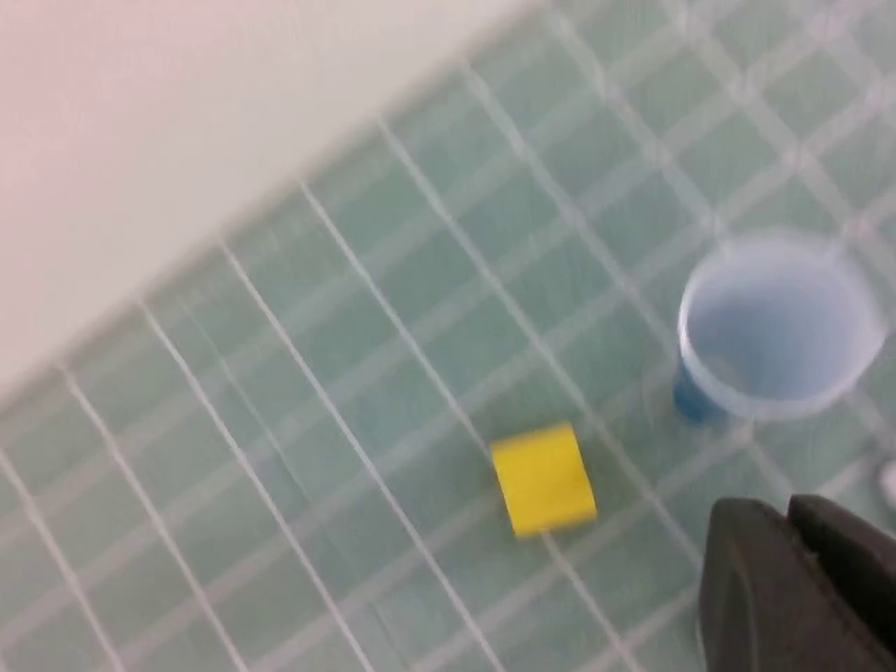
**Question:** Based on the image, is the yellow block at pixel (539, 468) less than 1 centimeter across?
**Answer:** Nope

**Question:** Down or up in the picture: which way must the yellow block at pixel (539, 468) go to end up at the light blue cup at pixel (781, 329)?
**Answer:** Up

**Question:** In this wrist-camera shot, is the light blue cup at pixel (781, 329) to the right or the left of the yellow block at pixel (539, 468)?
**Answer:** Right

